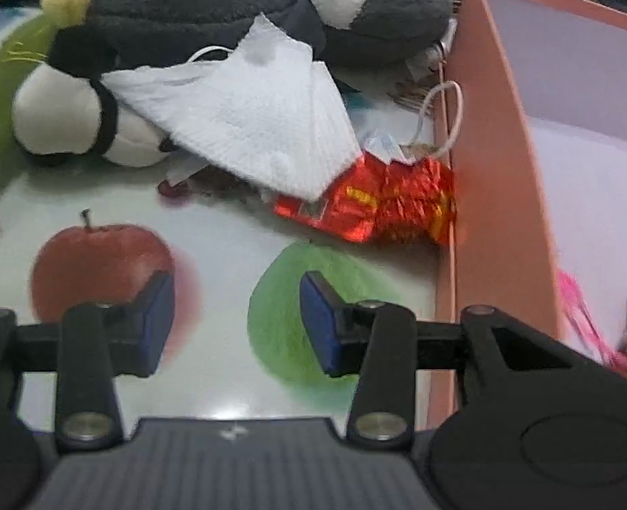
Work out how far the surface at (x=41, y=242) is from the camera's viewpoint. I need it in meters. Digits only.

0.269

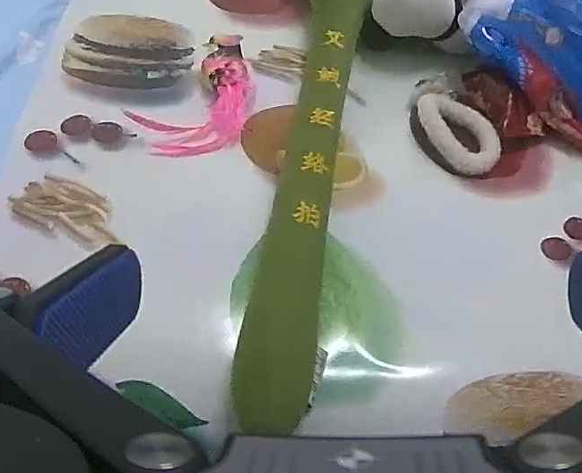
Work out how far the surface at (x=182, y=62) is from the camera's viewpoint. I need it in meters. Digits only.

0.459

